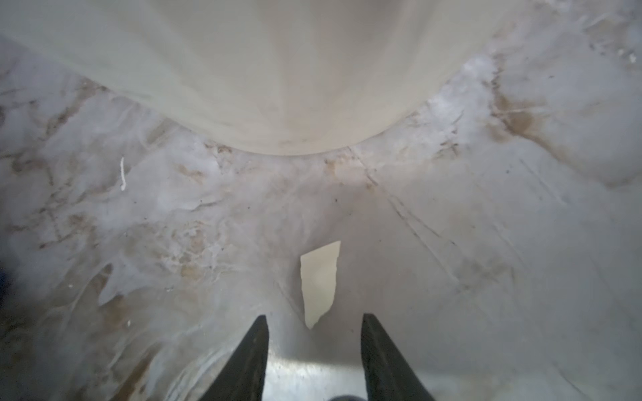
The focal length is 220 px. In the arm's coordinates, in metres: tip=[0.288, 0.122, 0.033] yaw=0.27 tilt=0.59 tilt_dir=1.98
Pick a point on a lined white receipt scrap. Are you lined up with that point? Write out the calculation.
Lined white receipt scrap: at (317, 261)
Spot straight below the gripper: (321, 311)
Offset right in the picture ~ -0.002 m
Offset up in the picture ~ 0.023 m
Picture right, in the arm's axes = (cos(yaw), sin(yaw)) = (cos(0.27), sin(0.27)) = (0.964, 0.267)
Picture up, in the arm's axes = (-sin(yaw), cos(yaw)) = (-0.267, 0.964)
Move = offset right * picture right + offset up * picture up = -0.002 * (0.964, 0.267) + 0.023 * (-0.267, 0.964) = (-0.008, 0.022) m
New position = tip + move = (0.288, 0.122) + (-0.008, 0.022) = (0.280, 0.144) m
Length of the move = sqrt((-0.008)**2 + 0.022**2) = 0.023 m
Lined up (within 0.02 m)? 0.023 >= 0.02, so no
